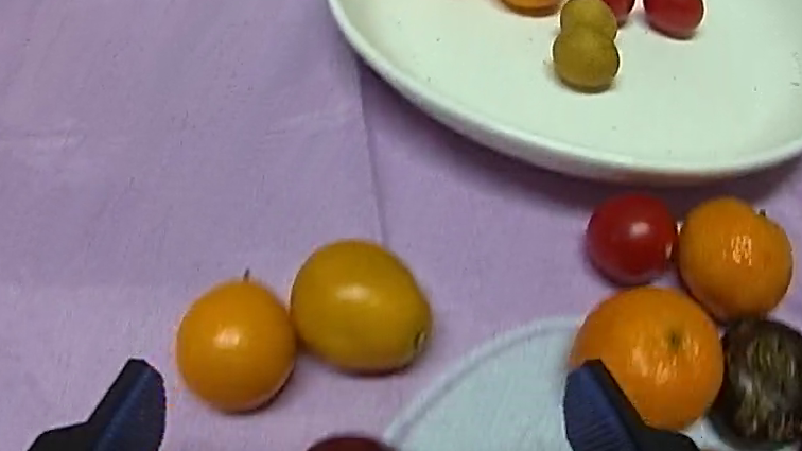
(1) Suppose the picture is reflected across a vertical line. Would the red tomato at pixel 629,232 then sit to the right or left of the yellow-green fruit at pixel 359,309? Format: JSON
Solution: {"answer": "left"}
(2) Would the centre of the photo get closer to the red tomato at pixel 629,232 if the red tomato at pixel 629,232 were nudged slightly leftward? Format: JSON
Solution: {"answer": "yes"}
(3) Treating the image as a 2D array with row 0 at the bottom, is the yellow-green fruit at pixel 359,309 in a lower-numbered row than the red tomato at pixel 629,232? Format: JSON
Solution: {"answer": "yes"}
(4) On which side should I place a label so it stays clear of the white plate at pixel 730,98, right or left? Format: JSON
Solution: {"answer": "left"}
